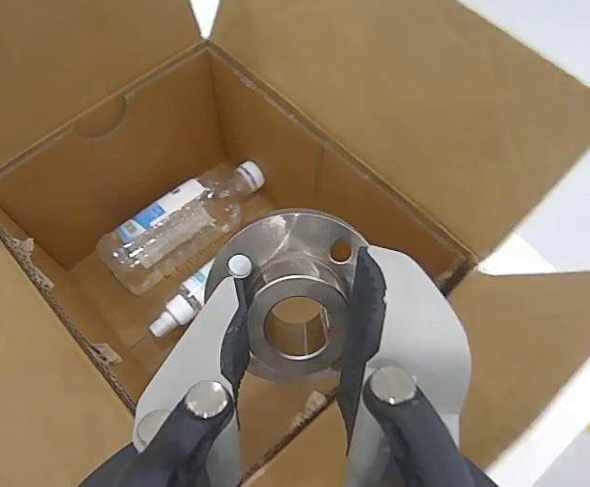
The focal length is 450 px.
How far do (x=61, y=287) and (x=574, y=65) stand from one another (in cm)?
169.8

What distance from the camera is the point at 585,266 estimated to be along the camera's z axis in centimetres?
115.8

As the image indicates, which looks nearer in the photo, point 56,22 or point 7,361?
point 7,361

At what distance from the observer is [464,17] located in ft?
0.94

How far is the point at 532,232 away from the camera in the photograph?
1199 mm

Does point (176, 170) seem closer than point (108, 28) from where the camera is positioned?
No

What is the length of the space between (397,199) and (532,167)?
0.315 ft

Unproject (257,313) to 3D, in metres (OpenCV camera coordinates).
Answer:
(-0.012, 0.020, 0.123)

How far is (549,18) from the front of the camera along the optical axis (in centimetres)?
159.6

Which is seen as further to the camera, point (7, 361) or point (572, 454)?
point (572, 454)

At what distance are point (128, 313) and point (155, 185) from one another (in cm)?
13.7

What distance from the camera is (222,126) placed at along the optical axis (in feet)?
1.64

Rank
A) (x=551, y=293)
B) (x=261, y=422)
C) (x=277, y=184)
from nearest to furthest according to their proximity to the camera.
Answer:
(x=551, y=293)
(x=261, y=422)
(x=277, y=184)

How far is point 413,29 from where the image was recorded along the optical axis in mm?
306

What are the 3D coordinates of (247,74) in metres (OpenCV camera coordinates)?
(-0.044, -0.142, 0.397)

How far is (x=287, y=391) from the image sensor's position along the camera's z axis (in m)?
0.42

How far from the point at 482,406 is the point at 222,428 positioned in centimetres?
15.4

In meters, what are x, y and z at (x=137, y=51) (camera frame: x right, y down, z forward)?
(-0.132, -0.155, 0.379)

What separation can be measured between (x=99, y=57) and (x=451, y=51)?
261 mm

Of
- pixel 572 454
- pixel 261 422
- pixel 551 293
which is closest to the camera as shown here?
pixel 551 293

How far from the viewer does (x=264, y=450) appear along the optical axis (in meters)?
0.40

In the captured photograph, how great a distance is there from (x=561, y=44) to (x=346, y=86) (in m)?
1.57

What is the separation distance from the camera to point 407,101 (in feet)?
1.05
